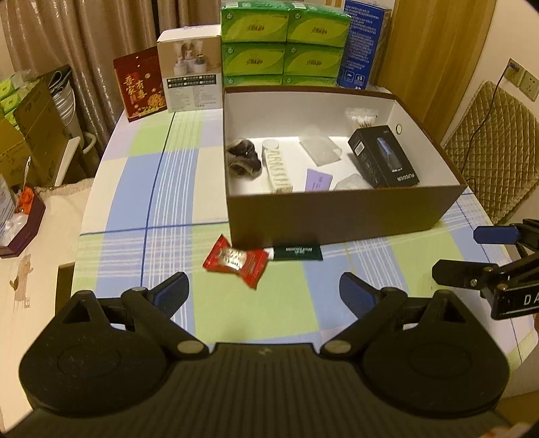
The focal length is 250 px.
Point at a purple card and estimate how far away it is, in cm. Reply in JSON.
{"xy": [318, 180], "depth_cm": 39.4}
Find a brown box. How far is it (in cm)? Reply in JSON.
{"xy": [344, 219], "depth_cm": 29.5}
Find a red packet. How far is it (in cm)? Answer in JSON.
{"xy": [140, 84], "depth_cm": 43.9}
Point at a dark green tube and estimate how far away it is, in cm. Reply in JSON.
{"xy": [296, 253], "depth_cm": 32.7}
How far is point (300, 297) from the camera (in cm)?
30.0
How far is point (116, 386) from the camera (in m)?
0.040
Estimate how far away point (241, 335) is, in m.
0.268
